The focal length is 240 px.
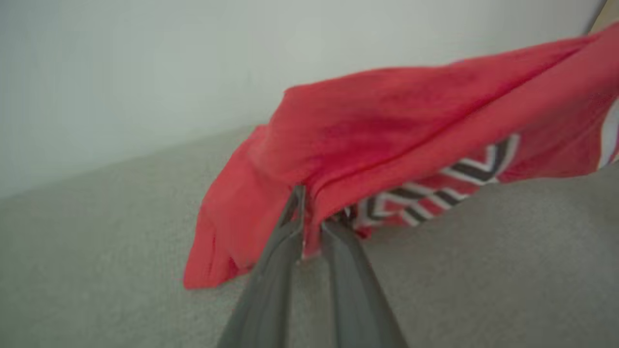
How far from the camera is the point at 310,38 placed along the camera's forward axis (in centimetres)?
41.8

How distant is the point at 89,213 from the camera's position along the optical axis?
0.210 meters

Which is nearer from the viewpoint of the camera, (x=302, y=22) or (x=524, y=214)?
(x=524, y=214)

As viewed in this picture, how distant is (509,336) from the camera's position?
117 millimetres

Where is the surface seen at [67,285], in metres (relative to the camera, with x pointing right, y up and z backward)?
(-0.170, -0.083, -0.155)

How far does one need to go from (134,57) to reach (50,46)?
0.099 meters

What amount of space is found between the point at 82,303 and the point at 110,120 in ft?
1.068

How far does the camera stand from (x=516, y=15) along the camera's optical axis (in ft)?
1.931

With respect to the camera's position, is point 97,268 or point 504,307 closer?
point 504,307

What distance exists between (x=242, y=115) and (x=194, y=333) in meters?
0.385

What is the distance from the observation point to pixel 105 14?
0.963 ft

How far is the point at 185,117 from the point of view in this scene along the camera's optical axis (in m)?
0.413

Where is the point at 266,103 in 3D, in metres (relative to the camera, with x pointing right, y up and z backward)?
(-0.081, 0.127, -0.458)

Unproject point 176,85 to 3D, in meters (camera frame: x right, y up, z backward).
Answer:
(-0.215, 0.135, -0.377)

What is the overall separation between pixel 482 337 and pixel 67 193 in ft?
1.251

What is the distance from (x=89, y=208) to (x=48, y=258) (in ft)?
0.173

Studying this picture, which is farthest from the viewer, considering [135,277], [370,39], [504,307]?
[370,39]

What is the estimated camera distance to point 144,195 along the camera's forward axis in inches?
8.55

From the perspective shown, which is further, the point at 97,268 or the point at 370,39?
the point at 370,39

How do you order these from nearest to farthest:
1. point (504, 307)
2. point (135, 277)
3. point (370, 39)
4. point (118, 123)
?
point (504, 307), point (135, 277), point (118, 123), point (370, 39)

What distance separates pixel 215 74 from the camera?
1.284 ft

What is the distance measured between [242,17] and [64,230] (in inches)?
13.86

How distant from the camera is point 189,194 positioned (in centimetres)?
21.0
